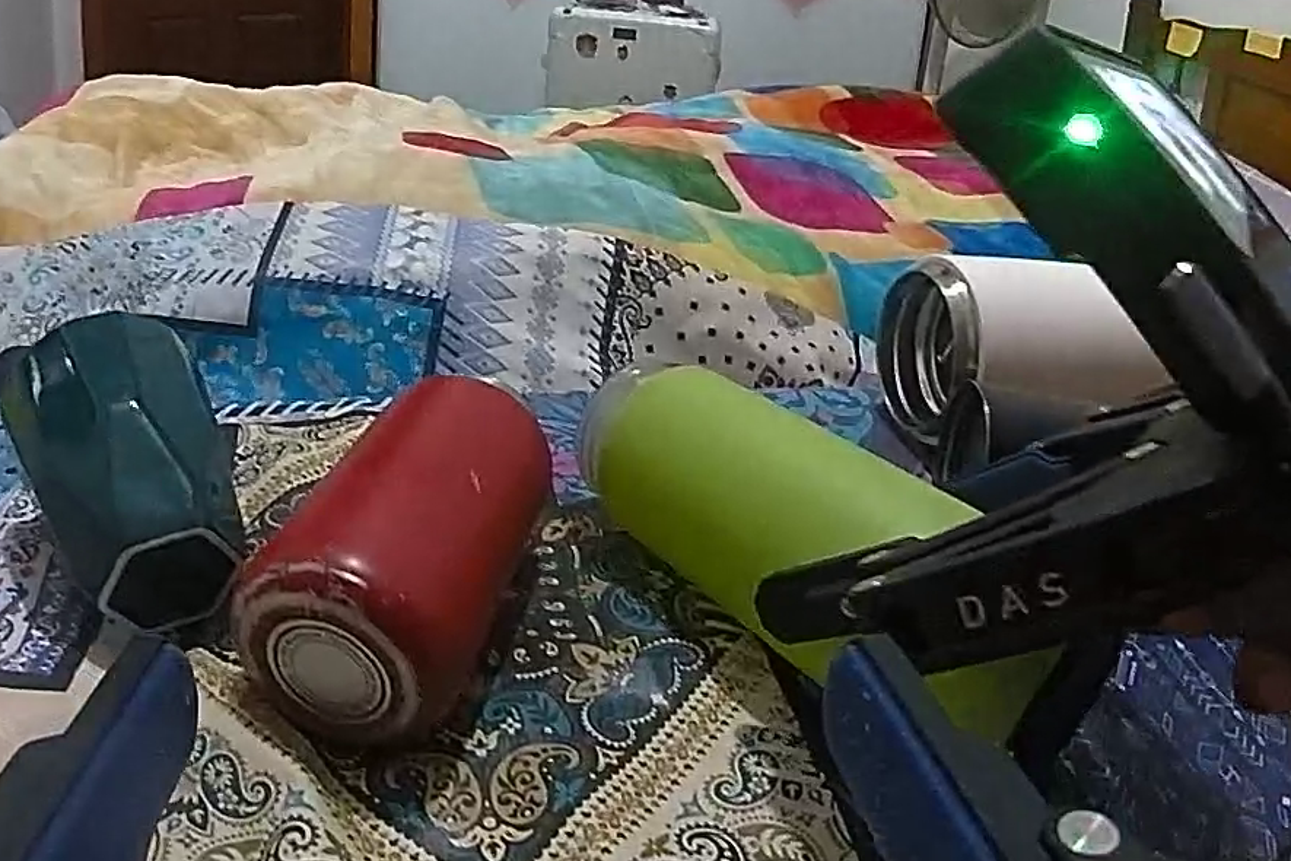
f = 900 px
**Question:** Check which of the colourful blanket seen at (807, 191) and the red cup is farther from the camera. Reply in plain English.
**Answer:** That's the colourful blanket.

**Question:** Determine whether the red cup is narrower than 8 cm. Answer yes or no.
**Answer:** Yes.

